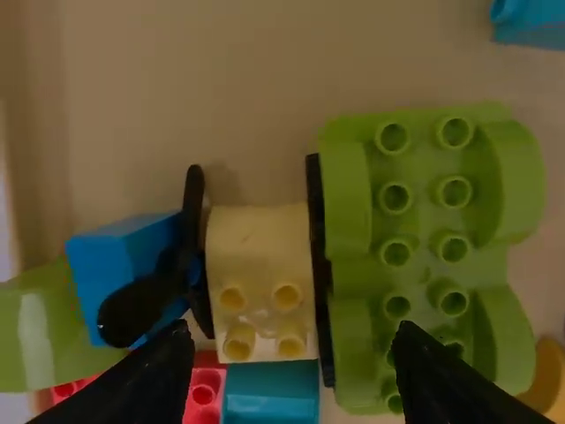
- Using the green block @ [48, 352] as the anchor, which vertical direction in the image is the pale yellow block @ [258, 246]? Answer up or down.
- up
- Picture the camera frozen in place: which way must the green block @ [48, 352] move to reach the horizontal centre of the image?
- right
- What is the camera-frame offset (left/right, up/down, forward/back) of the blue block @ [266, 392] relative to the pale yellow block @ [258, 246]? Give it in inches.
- right 0.0 inches, then down 1.9 inches, then forward 0.5 inches
